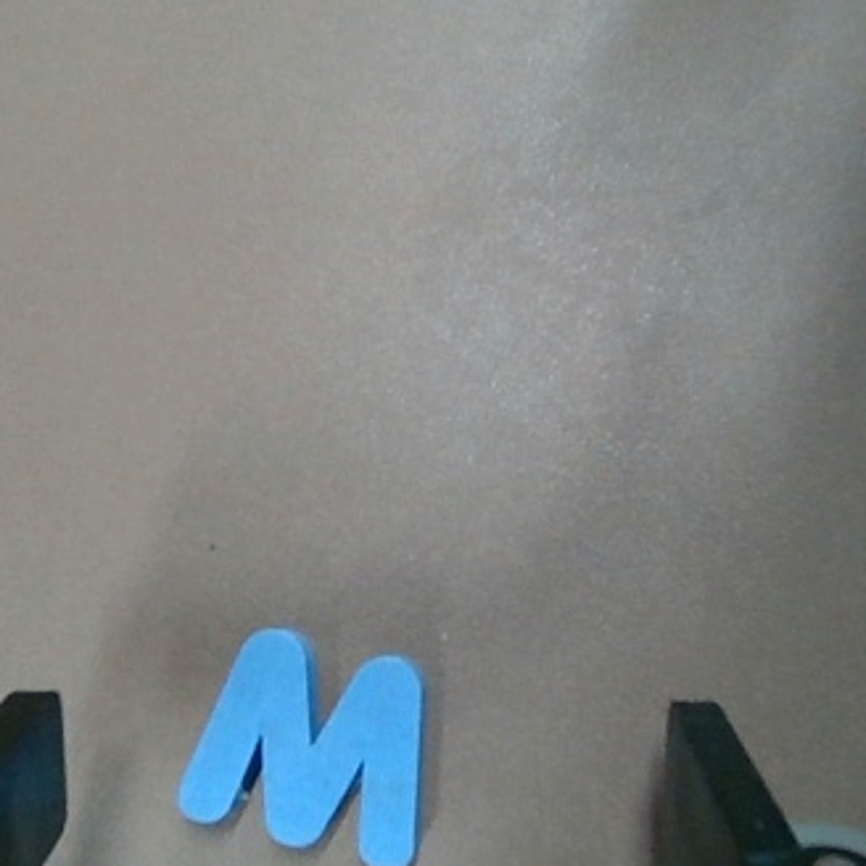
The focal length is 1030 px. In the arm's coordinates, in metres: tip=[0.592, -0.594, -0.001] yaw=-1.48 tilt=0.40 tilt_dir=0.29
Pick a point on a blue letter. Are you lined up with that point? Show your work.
Blue letter: at (260, 724)
Going straight down, the gripper lands at: (366, 751)
Gap right in the image ≈ -0.017 m
Gap up in the image ≈ 0.005 m
Image right, in the arm's axes = (cos(yaw), sin(yaw)) = (cos(-1.48), sin(-1.48)) = (0.091, -0.996)
Image up, in the arm's axes = (-sin(yaw), cos(yaw)) = (0.996, 0.091)
Move = gap right * image right + gap up * image up = -0.017 * (0.091, -0.996) + 0.005 * (0.996, 0.091) = (0.003, 0.017) m
Goal = tip + move = (0.592, -0.594) + (0.003, 0.017) = (0.595, -0.577) m
Length of the move = sqrt(0.003^2 + 0.017^2) = 0.017 m
Lined up (within 0.02 m)? 0.017 < 0.02, so yes
